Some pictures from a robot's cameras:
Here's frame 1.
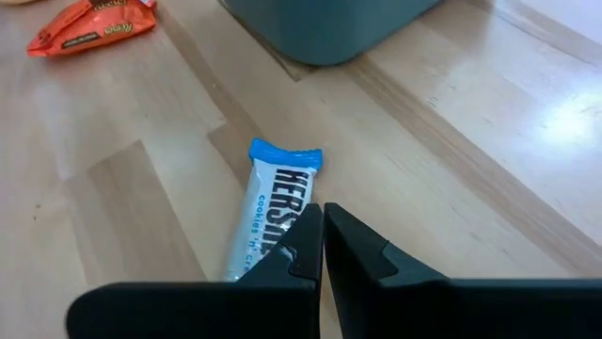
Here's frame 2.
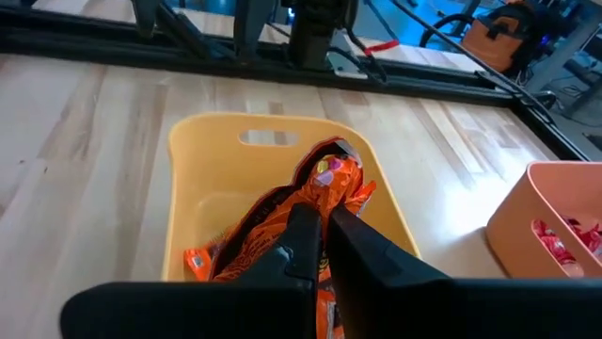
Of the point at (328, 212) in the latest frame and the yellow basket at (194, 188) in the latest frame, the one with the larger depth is the yellow basket at (194, 188) in the latest frame.
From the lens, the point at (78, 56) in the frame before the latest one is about 8.0 in away.
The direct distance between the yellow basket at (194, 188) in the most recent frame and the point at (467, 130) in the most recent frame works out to 15.1 in.
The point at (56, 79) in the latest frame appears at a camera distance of 12.5 in.
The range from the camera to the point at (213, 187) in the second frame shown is 9.8 in.
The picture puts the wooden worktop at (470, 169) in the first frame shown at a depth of 5.3 in.
